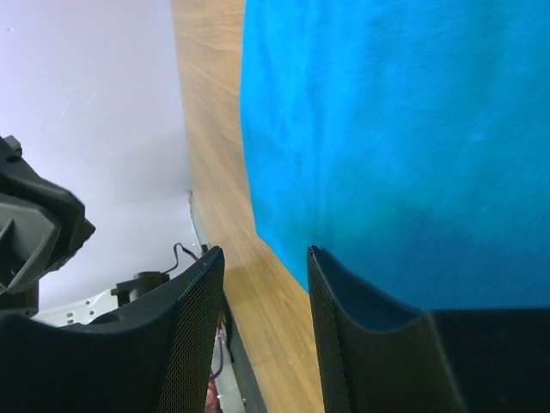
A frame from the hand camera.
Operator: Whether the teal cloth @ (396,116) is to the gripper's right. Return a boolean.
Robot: True
